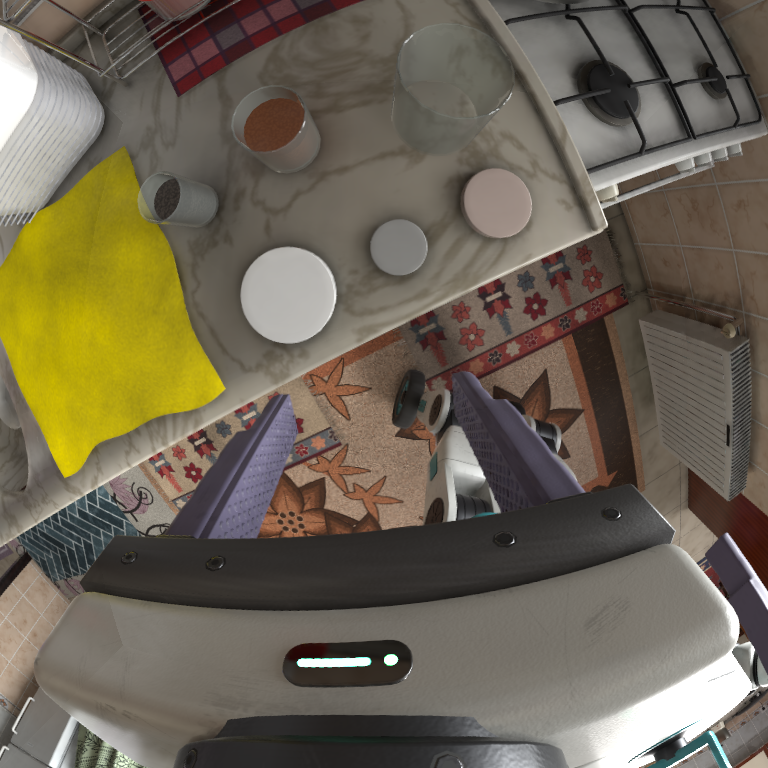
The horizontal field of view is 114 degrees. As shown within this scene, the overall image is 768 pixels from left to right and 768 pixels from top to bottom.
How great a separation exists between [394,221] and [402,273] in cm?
5.6

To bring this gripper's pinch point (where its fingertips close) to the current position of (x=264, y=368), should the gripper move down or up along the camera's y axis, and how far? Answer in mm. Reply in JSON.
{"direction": "up", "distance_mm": 29}

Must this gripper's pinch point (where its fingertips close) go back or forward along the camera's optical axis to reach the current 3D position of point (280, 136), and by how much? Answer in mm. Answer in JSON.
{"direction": "forward", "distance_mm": 95}

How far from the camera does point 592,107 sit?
398 mm

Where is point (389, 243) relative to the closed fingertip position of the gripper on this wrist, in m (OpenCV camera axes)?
(0.012, -0.157, 0.176)

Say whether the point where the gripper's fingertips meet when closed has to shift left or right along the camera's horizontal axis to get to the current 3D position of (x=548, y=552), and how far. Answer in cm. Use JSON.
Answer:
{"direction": "right", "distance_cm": 3.6}

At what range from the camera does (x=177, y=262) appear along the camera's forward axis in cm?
39.7

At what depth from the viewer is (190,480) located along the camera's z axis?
1.55 m

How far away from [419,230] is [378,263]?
2.19 inches

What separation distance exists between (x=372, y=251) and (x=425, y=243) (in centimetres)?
5.6

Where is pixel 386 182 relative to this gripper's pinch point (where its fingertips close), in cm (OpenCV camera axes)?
(0.9, -22.7, 16.9)

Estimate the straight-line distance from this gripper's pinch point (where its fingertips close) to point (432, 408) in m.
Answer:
0.83

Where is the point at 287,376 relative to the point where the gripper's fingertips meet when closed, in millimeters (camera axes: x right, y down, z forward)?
(-108, -20, 238)

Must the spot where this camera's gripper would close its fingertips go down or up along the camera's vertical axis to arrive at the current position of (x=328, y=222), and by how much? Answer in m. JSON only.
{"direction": "up", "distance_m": 0.185}

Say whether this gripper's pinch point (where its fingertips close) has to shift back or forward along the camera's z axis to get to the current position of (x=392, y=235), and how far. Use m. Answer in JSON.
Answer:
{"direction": "forward", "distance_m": 0.173}

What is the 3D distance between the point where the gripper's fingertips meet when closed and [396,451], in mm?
1337

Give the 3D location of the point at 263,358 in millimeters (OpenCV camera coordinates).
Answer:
(-141, -30, 438)

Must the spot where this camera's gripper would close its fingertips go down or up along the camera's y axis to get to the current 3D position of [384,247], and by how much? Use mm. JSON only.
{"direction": "up", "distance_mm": 153}

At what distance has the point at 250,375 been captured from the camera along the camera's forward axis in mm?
444

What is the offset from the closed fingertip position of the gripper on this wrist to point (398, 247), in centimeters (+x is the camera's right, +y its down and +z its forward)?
(2.1, -15.3, 17.8)
